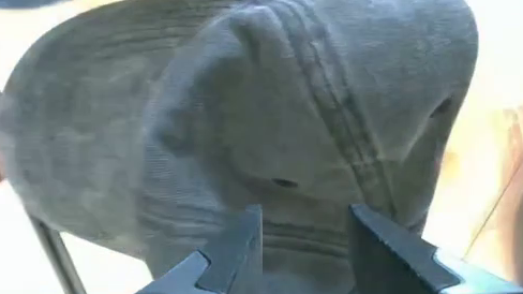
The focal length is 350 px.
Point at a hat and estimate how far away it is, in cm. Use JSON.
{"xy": [207, 101], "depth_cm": 15.9}
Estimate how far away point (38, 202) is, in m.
0.19
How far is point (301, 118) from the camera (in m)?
0.15
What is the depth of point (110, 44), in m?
0.17
